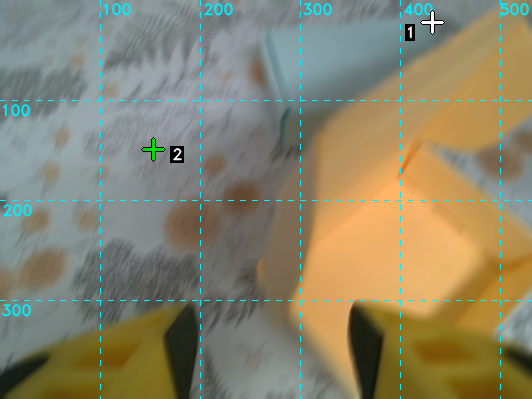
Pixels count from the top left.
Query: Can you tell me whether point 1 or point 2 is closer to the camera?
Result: Point 2.
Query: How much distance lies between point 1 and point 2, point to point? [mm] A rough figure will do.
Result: 337 millimeters.
